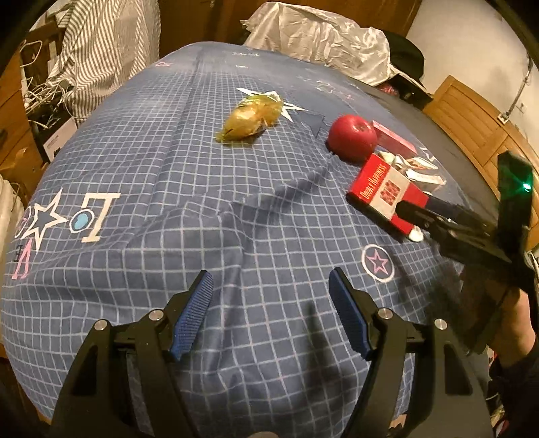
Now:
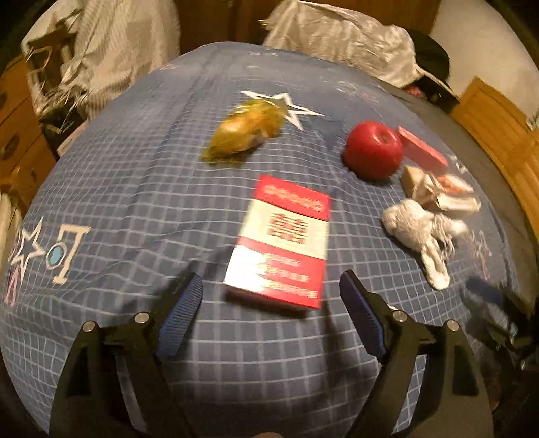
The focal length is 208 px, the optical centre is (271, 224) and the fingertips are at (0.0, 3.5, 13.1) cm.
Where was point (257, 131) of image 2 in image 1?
[261, 120]
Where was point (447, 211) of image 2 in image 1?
[414, 182]
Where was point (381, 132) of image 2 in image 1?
[359, 123]
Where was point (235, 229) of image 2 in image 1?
[257, 190]
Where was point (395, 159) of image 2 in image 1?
[371, 144]
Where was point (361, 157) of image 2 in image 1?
[343, 142]
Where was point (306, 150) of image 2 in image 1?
[298, 137]
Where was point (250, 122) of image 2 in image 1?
[257, 112]
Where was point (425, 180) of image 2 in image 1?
[396, 160]
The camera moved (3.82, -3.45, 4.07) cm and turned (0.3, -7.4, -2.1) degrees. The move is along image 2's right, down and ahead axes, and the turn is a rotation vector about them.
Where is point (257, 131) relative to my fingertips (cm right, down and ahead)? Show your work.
In image 1: (261, 120)
Lens distortion: small
With the camera's turn undone = (261, 120) rotated by (-0.3, 7.4, 2.1) degrees = (292, 121)
Shift in x = 292 - 257 = 35 px
Pixels from centre = 292 - 271 = 21 px
Depth = (focal length * move right - pixels from centre * move ahead) / shift = (208 * 3.82 - 21 * 4.07) / 35 = (794.56 - 85.47) / 35 = 709.09 / 35 = 20.3 cm
Right of the camera: about -1.5 cm
Down from the camera: about -9.7 cm
Offset = (right, down, depth) - fingertips = (-1.5, -9.7, 20.3) - (0.0, 3.5, 13.1) = (-1.5, -13.2, 7.2) cm
Is that point where the fingertips would close? no
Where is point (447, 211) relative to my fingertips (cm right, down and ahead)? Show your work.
In image 1: (414, 182)
Lens distortion: too large to triangulate
Depth: about 16.8 cm
Right of the camera: about 19.6 cm
Down from the camera: about -1.4 cm
Offset = (right, down, depth) - fingertips = (19.6, -1.4, 16.8) - (0.0, 3.5, 13.1) = (19.6, -4.9, 3.7) cm
Is that point where the fingertips would close? no
